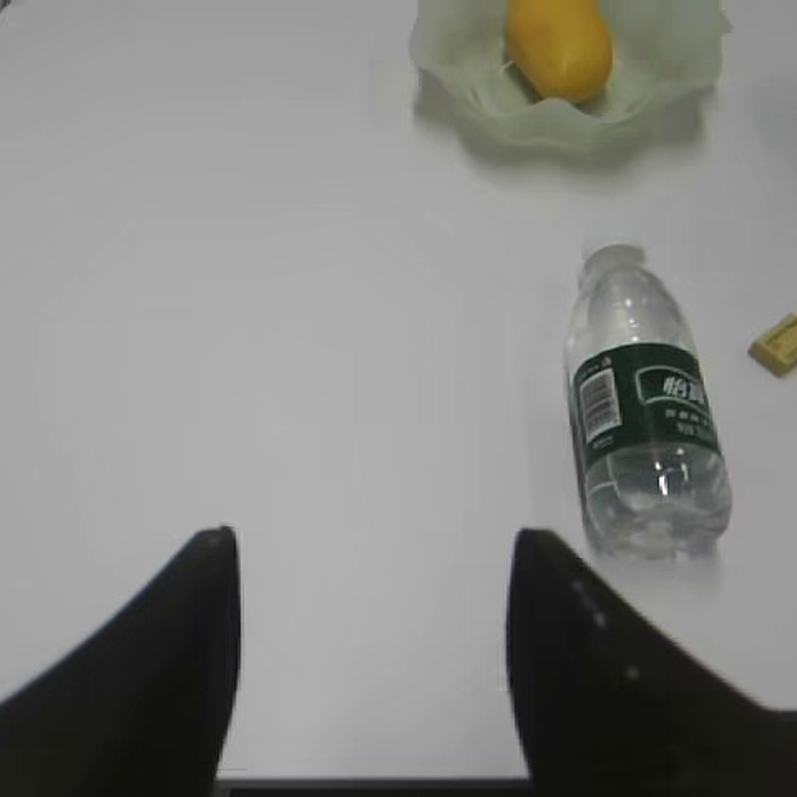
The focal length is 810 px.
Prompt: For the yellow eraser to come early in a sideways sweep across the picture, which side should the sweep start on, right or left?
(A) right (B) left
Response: A

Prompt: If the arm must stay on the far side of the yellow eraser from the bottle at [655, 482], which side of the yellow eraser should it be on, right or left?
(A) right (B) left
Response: A

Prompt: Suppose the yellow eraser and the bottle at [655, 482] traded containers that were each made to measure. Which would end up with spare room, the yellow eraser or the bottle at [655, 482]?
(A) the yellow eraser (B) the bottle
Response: A

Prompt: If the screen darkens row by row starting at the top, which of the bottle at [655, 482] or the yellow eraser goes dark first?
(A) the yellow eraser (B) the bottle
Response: A

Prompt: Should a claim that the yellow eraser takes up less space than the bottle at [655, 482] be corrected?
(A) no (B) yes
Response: A

